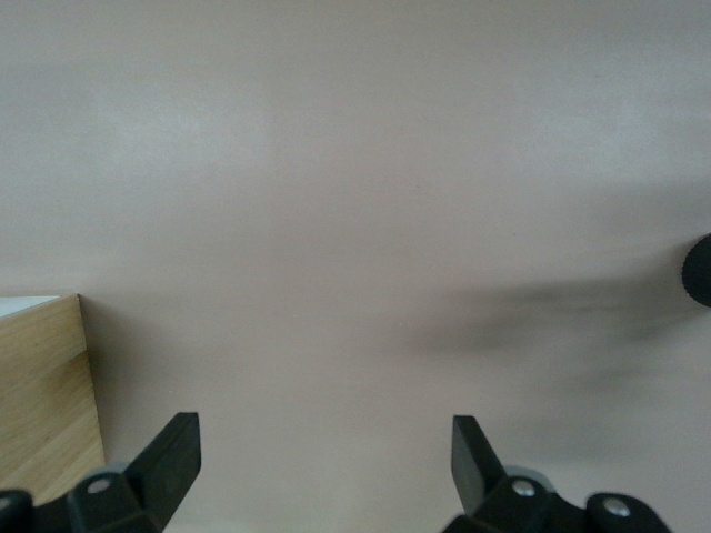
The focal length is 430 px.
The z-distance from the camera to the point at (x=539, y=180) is 50.8 centimetres.
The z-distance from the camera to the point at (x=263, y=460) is 58.4 centimetres.
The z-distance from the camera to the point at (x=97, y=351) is 55.7 centimetres.
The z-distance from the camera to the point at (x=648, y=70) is 48.4 centimetres.
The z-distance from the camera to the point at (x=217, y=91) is 49.5 centimetres.
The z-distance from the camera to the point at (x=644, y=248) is 52.1 centimetres.
